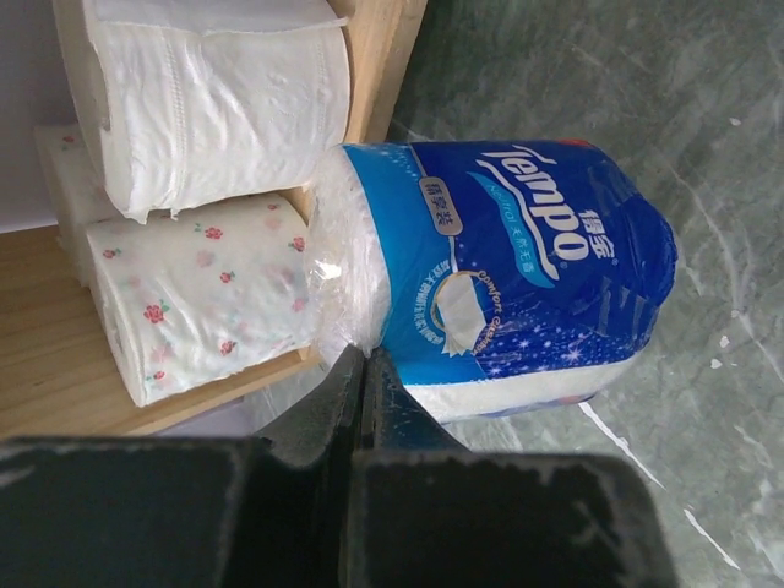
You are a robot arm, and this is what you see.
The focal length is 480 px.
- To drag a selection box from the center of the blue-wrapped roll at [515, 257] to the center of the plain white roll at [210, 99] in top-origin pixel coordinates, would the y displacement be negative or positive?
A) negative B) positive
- A
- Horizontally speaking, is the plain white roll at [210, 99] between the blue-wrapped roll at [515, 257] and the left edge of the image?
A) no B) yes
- B
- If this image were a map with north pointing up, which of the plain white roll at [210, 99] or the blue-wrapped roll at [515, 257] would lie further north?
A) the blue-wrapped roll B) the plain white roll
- B
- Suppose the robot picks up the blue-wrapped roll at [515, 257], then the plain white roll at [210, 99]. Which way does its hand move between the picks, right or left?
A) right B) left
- B
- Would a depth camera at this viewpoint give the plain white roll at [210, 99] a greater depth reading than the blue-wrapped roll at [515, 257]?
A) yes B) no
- A
